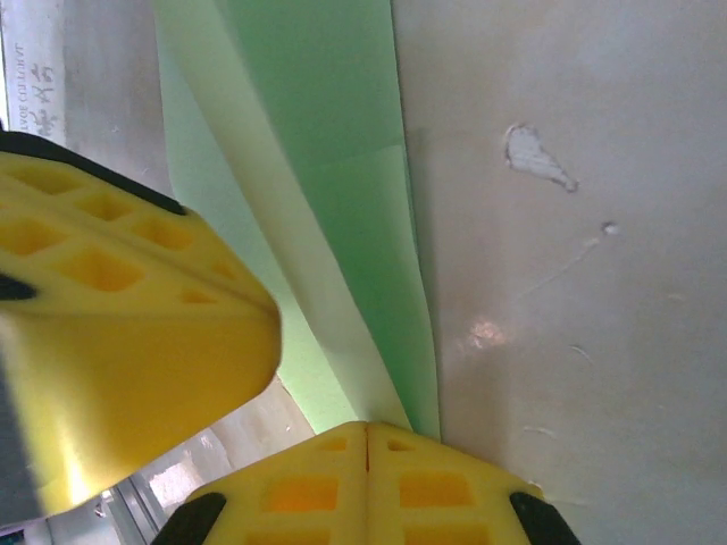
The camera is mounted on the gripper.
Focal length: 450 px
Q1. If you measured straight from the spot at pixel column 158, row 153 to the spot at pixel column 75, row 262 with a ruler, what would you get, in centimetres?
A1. 10.4 centimetres.

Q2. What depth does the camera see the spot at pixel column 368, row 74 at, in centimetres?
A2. 8.0 centimetres.

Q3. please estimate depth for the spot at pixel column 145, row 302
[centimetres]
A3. 6.5 centimetres.

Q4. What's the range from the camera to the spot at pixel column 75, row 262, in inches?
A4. 2.6 inches.

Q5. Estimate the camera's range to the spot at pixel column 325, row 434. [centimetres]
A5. 8.3 centimetres.

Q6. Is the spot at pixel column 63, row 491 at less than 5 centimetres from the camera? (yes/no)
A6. No.

